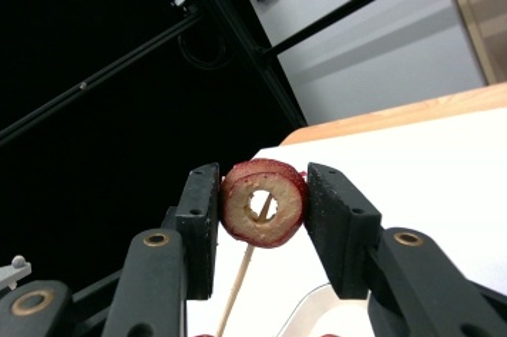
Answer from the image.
<question>Any idea how wide the fruit at (259, 174) is in centimetres?</question>
<answer>roughly 2.7cm</answer>
